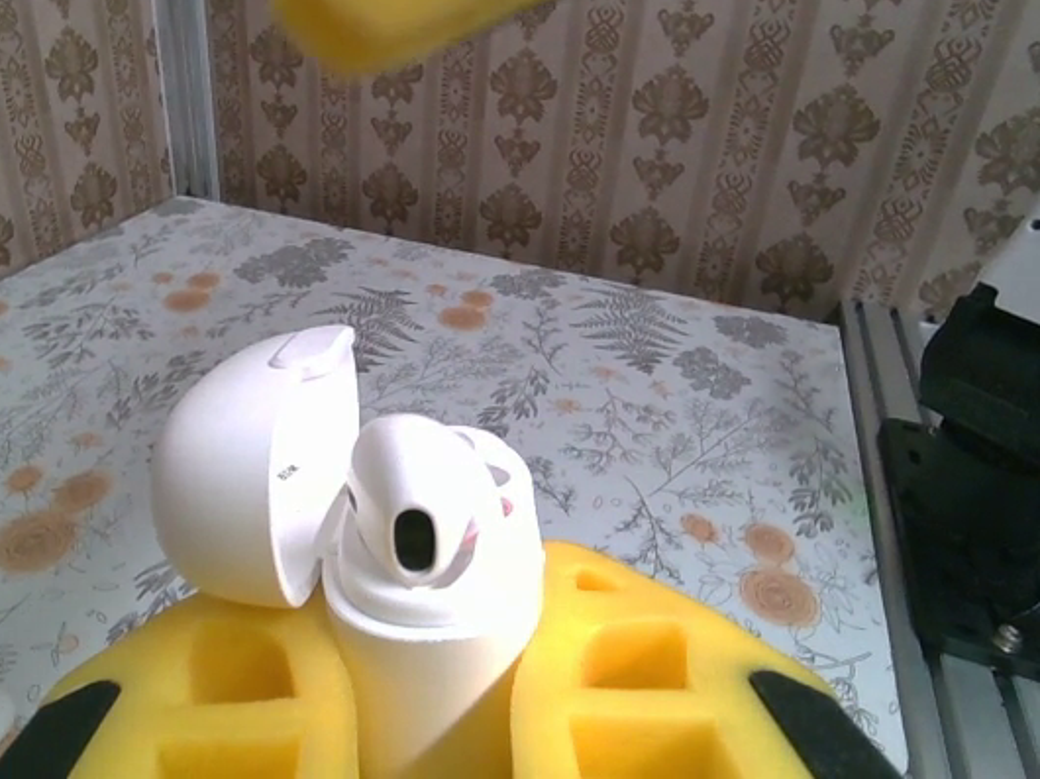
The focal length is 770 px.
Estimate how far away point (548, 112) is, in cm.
75.4
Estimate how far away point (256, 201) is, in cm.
94.4
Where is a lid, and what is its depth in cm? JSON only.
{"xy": [252, 454], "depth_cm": 6.4}
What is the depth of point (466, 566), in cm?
6.5
